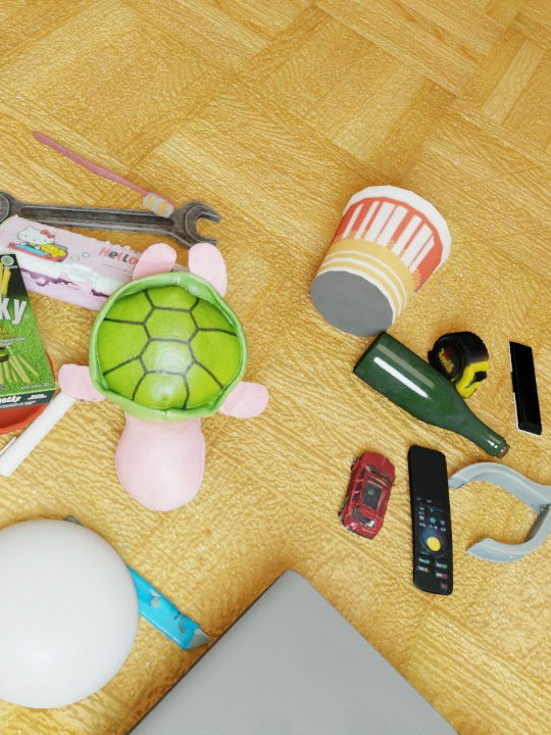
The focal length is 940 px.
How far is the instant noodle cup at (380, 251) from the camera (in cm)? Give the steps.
Edge pixels: (424, 199), (325, 320)
Physical size ≈ 16.8 cm
Size in the image = √((424 − 325)² + (320 − 199)²) = 156 px
Distance = focal length × physical size / size in the image = 940 × 16.8 / 156 = 101.2 cm
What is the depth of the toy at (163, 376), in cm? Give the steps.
Edge pixels: (209, 244), (153, 510)
Physical size ≈ 23.8 cm
Size in the image = √((209 − 153)² + (510 − 244)²) = 272 px
Distance = focal length × physical size / size in the image = 940 × 23.8 / 272 = 82.2 cm
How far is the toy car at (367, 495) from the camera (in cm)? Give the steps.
Edge pixels: (378, 453), (356, 534)
Physical size ≈ 8.0 cm
Size in the image = √((378 − 356)² + (534 − 453)²) = 84 px
Distance = focal length × physical size / size in the image = 940 × 8.0 / 84 = 89.5 cm
